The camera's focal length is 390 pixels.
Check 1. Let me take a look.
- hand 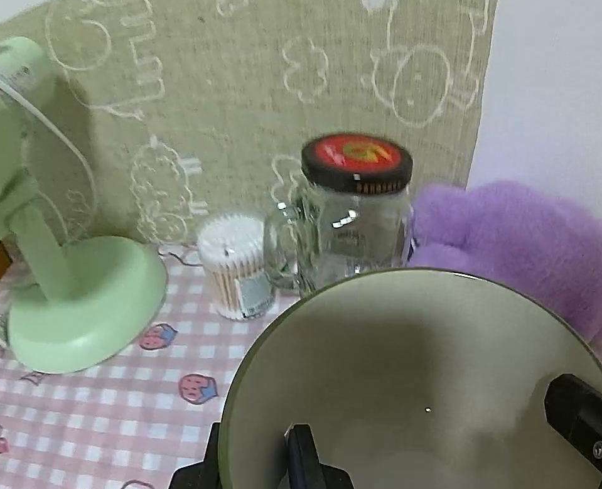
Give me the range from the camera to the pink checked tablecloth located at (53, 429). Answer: Approximately 0.224 m.
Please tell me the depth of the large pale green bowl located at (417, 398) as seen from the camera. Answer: Approximately 0.143 m.
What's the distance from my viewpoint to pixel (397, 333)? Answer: Approximately 0.140 m.
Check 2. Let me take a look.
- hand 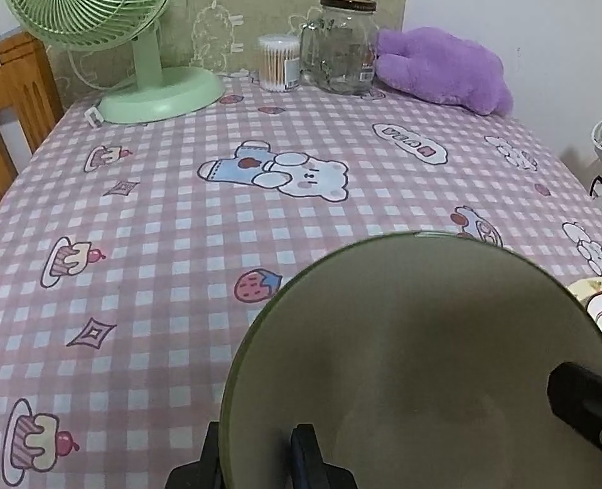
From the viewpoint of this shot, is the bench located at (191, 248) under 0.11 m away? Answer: No.
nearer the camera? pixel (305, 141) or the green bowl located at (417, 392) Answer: The green bowl located at (417, 392).
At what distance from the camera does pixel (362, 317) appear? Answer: Approximately 0.133 m.
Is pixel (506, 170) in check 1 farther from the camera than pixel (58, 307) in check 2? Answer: Yes.
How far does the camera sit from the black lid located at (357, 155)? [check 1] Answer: Approximately 0.239 m.
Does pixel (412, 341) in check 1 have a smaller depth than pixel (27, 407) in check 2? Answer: Yes.
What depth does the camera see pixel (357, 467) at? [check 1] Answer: Approximately 0.130 m.
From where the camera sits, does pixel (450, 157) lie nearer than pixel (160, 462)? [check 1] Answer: No.
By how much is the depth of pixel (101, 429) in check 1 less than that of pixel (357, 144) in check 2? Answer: 0.169 m.
